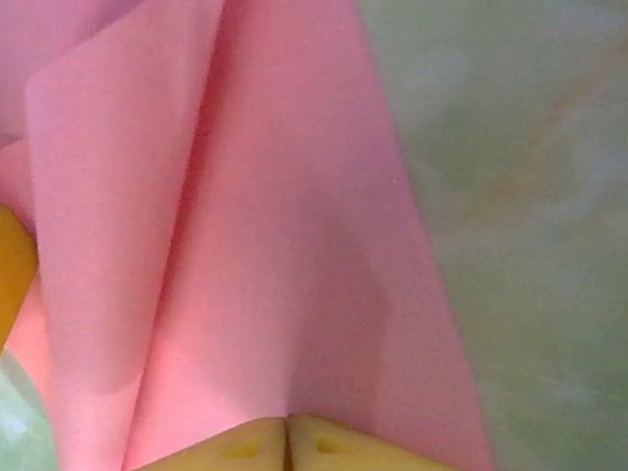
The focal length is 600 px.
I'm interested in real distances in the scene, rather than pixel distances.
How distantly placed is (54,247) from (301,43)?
0.172 feet

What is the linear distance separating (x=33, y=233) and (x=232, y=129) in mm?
54

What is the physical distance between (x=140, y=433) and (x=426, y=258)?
8.2 centimetres

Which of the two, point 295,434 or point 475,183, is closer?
point 475,183

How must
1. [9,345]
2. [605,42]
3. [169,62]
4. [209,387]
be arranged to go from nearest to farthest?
1. [605,42]
2. [169,62]
3. [209,387]
4. [9,345]

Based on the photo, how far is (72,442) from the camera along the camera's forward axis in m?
0.123

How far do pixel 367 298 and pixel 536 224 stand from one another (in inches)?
0.93

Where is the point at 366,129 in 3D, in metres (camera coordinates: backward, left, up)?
(-0.066, -0.006, 0.012)

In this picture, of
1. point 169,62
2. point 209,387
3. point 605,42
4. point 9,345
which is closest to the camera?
point 605,42

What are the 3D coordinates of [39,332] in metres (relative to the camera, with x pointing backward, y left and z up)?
(-0.125, 0.059, -0.021)

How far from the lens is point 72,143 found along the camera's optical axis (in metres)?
0.079

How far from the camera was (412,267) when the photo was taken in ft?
0.232

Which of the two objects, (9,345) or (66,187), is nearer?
(66,187)

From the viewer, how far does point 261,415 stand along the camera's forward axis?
98 mm

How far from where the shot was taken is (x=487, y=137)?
0.059m

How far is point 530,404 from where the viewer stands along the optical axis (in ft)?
0.230

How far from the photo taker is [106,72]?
0.072m

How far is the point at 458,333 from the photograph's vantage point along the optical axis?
2.80 inches

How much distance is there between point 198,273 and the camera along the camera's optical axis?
0.297 ft

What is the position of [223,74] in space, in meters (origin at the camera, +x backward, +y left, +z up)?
(-0.072, 0.011, 0.020)

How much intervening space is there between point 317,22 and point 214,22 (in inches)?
0.50

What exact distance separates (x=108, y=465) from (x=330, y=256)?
81 mm

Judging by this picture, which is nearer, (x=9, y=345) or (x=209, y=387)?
(x=209, y=387)
